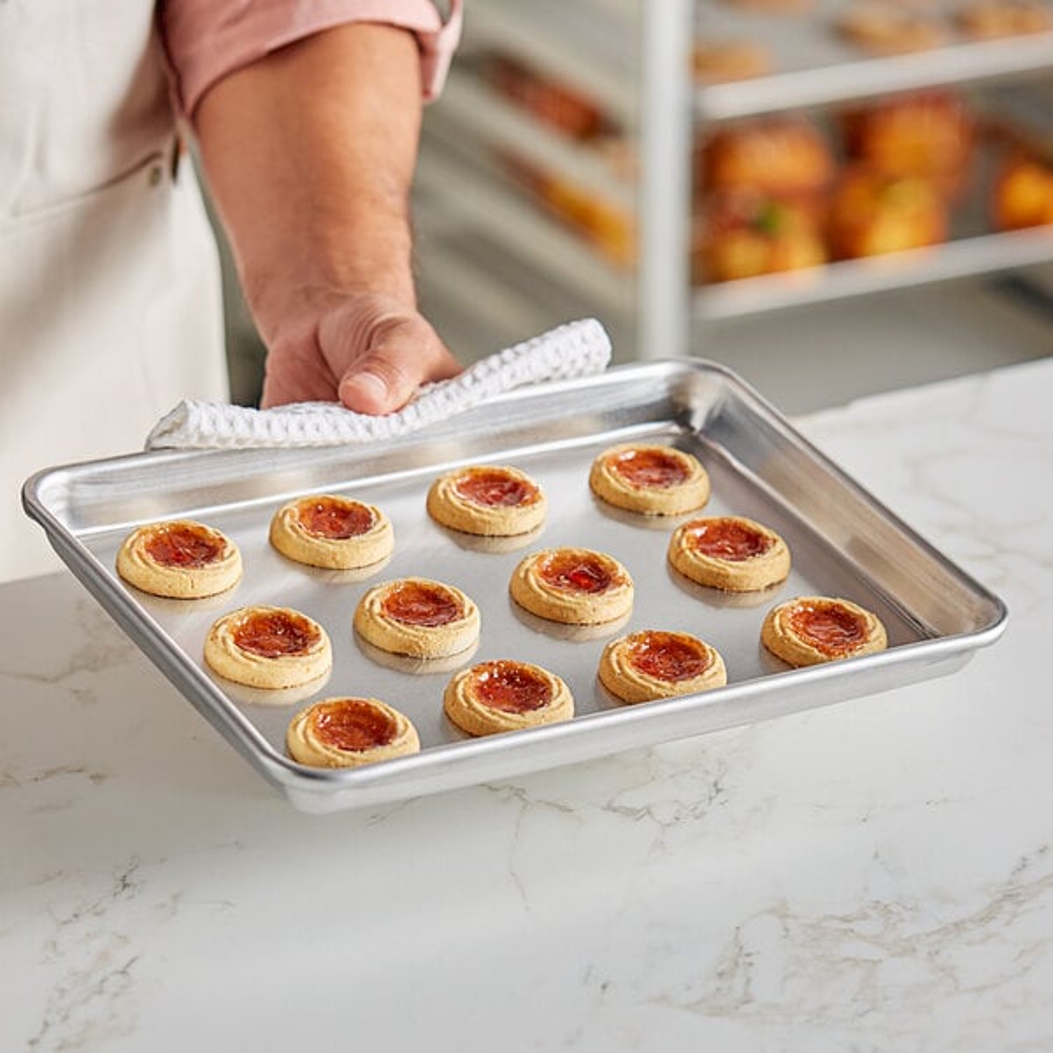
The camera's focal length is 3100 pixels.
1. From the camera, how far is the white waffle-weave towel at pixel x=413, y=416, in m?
1.349 meters
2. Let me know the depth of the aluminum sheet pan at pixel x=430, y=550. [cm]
132.7 centimeters
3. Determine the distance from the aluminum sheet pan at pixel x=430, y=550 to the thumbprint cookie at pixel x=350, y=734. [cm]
17.4 centimeters
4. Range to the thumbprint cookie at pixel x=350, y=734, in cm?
116.9 centimeters
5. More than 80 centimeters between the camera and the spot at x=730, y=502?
Yes
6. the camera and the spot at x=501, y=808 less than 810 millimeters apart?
No
